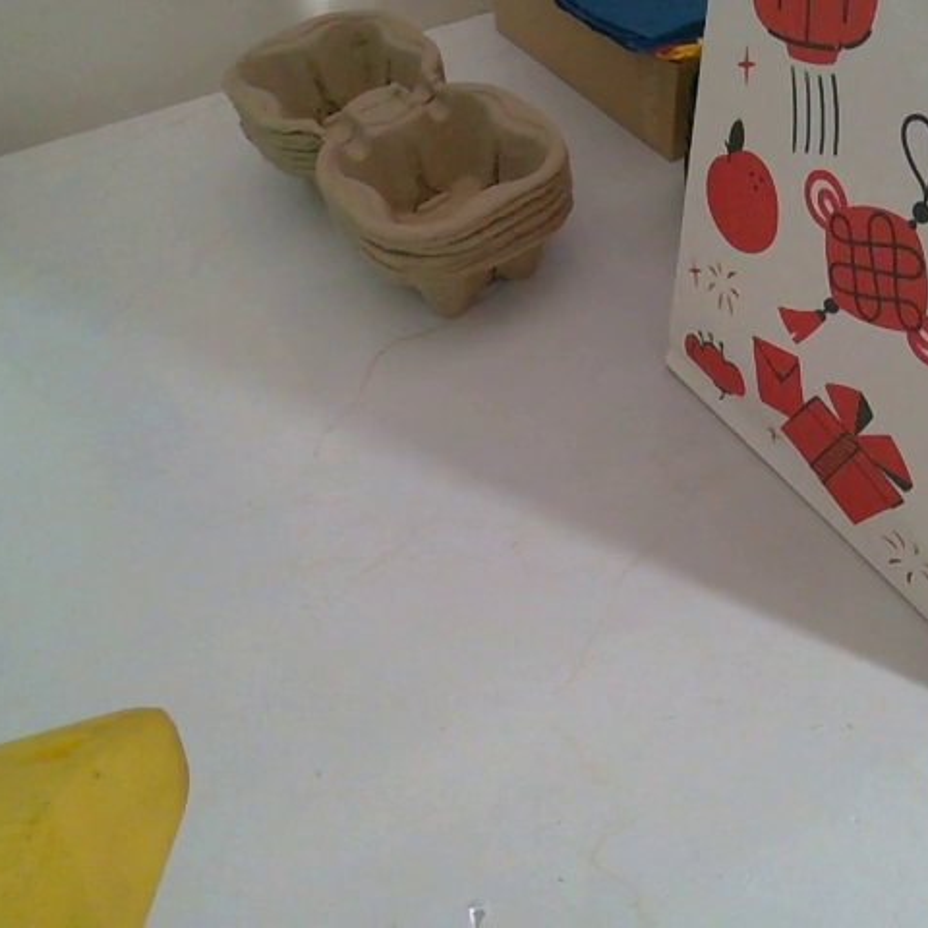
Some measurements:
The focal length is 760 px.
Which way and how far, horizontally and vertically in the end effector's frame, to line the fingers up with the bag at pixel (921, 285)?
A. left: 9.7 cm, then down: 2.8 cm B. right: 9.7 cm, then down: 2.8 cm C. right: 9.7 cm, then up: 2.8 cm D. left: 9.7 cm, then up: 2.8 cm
C

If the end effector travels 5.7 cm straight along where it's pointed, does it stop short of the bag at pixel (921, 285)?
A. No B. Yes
B

